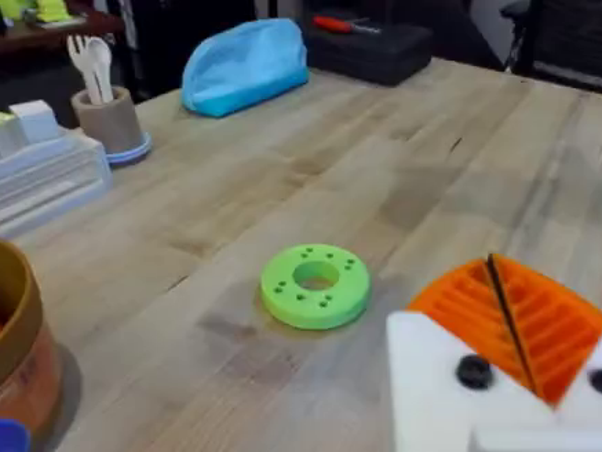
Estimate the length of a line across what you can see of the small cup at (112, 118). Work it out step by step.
True size ≈ 5.4 cm
Edge pixels: (82, 128), (133, 112)
Apparent size = √((133 − 82)² + (128 − 112)²) = 53 px
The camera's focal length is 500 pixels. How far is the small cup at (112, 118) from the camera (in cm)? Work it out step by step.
Depth = focal length × true size / apparent size = 500 × 5.4 / 53 = 50.9 cm
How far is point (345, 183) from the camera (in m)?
0.564
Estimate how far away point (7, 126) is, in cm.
45.4
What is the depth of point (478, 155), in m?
0.644
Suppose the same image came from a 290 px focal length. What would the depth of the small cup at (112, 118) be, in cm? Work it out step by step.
Depth = focal length × true size / apparent size = 290 × 5.4 / 53 = 29.5 cm
